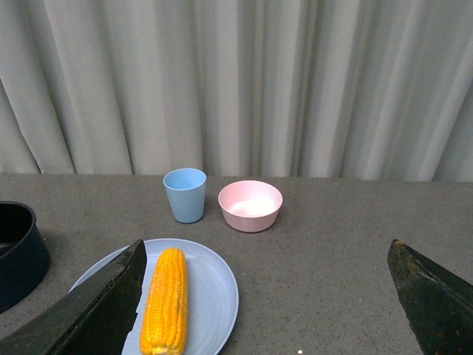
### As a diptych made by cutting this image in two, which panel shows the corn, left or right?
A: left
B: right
A

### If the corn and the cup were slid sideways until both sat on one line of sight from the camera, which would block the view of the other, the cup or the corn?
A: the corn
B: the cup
A

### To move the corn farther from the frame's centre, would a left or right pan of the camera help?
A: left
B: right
B

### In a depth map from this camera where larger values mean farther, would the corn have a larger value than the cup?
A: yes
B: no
B

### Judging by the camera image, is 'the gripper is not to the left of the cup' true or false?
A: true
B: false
A

